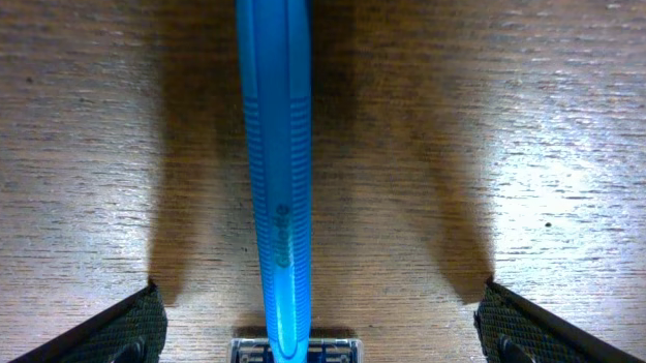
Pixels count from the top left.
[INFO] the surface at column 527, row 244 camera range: 86 millimeters
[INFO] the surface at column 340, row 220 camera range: 80 millimeters
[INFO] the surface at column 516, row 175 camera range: 73 millimeters
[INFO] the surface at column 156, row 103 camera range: 63 millimeters
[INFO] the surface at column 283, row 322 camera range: 75 millimeters
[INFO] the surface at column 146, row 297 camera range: 86 millimeters
